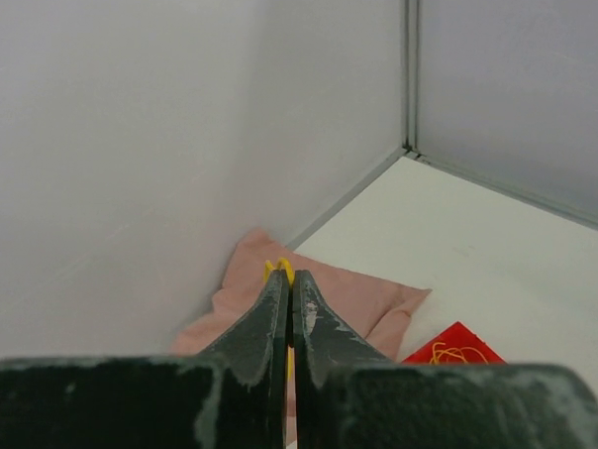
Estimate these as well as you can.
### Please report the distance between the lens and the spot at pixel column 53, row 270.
Close to 51.9 cm.

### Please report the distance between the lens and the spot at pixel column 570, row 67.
Close to 67.5 cm.

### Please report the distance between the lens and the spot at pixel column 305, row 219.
Close to 85.0 cm.

